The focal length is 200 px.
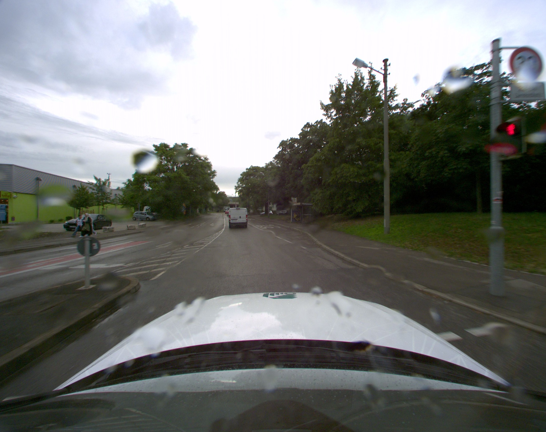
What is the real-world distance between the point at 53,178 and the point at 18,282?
131 ft

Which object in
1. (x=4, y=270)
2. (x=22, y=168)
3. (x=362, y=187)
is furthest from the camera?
(x=22, y=168)

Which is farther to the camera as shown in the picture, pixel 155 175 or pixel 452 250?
pixel 155 175

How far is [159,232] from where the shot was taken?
743 inches

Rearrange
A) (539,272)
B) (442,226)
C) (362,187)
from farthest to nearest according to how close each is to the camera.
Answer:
(362,187) → (442,226) → (539,272)

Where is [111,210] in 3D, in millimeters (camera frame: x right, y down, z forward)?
(-40183, -1016, 49577)

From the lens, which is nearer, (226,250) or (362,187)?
(226,250)

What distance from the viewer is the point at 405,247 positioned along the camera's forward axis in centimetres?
832

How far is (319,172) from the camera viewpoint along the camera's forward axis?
25.2 metres

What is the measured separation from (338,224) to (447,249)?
1183 centimetres

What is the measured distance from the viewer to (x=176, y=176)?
31613 mm

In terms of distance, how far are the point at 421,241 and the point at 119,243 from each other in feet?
53.2

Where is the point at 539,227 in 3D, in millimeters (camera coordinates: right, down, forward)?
(8520, 402, 6624)

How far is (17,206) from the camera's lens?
87.4 feet

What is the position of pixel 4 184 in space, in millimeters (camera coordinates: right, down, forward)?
(-34567, -3764, 25923)

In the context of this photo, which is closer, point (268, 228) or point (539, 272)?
point (539, 272)

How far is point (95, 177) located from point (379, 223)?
46251 millimetres

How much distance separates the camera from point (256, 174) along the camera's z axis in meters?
51.3

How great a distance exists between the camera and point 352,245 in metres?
9.29

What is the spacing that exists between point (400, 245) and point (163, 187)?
35.2 metres

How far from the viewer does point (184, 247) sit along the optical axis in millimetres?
10516

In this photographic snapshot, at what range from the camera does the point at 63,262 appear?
7.66 meters

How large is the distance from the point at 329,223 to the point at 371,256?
14321mm
